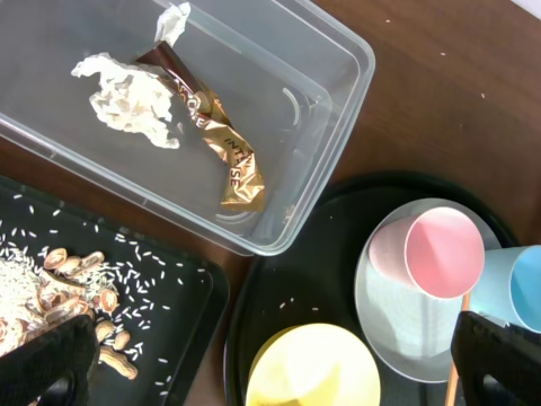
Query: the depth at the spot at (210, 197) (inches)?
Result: Approximately 13.6 inches.
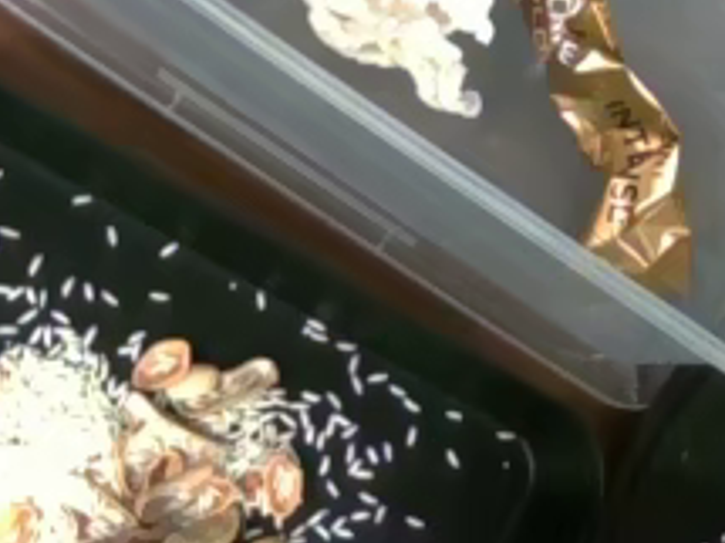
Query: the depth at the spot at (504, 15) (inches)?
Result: Approximately 15.3 inches.
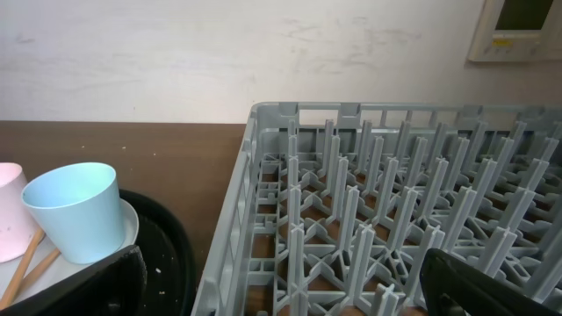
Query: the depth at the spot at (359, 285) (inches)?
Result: Approximately 9.7 inches.
